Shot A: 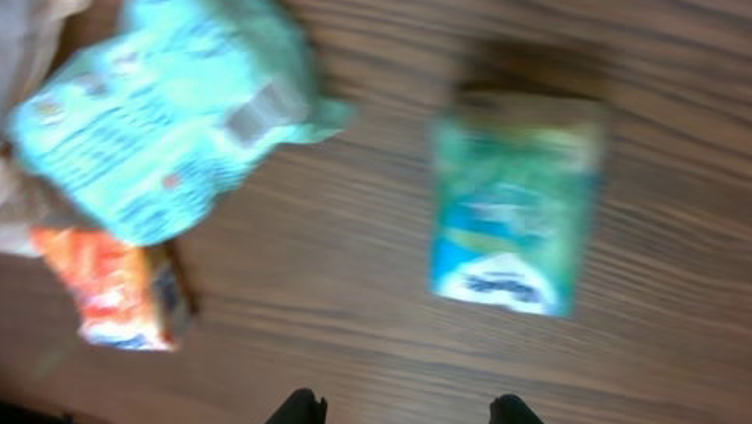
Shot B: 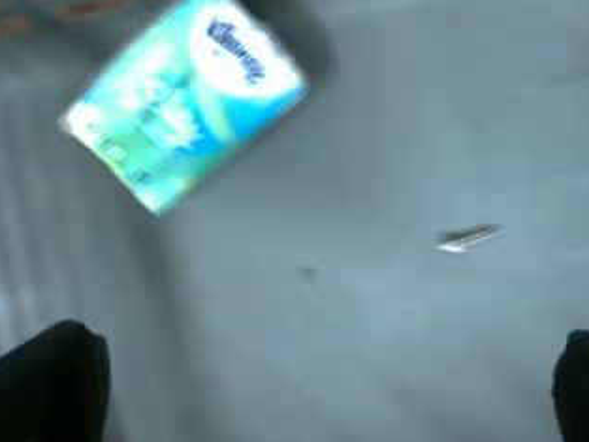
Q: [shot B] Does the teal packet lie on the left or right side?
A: Left.
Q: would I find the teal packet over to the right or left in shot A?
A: Right.
